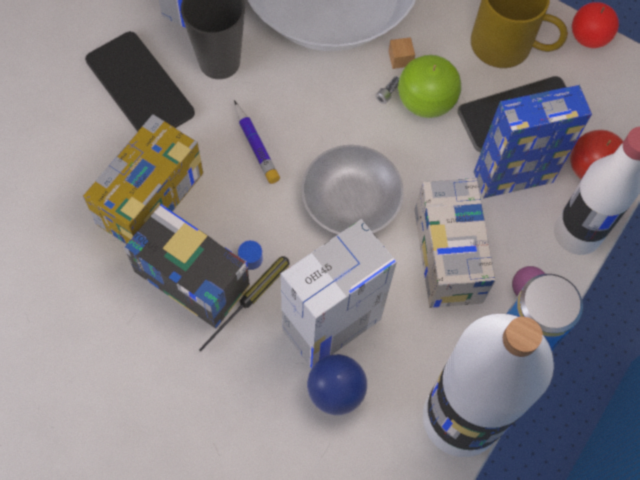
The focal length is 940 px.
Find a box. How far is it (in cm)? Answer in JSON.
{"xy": [336, 292], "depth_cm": 91.6}
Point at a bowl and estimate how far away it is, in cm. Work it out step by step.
Pixel: (352, 188)
Edge pixels: (302, 192), (402, 186)
Span in the image = √((402 - 302)² + (192 - 186)²) = 100 px
True span ≈ 12.2 cm
Distance = focal length · true span / span in the image = 940 · 12.2 / 100 = 114.7 cm
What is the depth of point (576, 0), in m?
2.444
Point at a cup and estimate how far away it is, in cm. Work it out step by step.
Pixel: (216, 46)
Edge pixels: (190, 40), (241, 40)
Span in the image = 241 - 190 = 51 px
True span ≈ 6.2 cm
Distance = focal length · true span / span in the image = 940 · 6.2 / 51 = 114.3 cm
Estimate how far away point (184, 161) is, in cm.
109.1
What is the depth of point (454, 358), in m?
0.850
